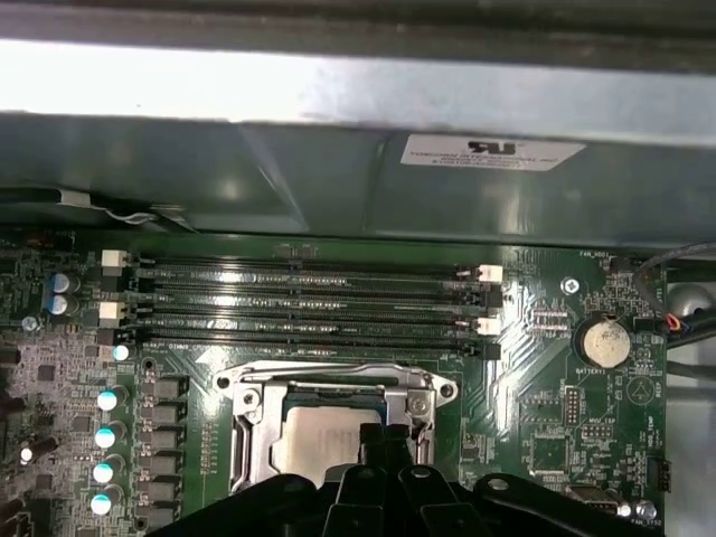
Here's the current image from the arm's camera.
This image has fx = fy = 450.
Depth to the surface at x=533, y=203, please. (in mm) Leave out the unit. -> 117
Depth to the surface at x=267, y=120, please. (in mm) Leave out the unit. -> 41
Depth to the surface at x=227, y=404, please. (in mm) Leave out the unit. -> 185
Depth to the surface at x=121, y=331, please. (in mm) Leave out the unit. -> 172
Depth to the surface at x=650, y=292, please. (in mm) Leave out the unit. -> 190
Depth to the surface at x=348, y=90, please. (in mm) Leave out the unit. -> 41
